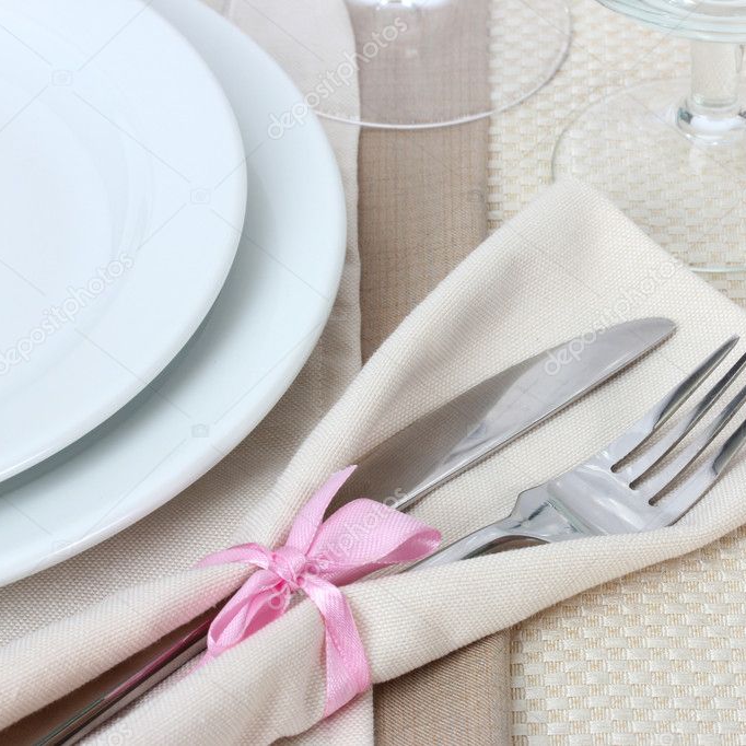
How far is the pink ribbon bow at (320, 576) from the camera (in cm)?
64.2
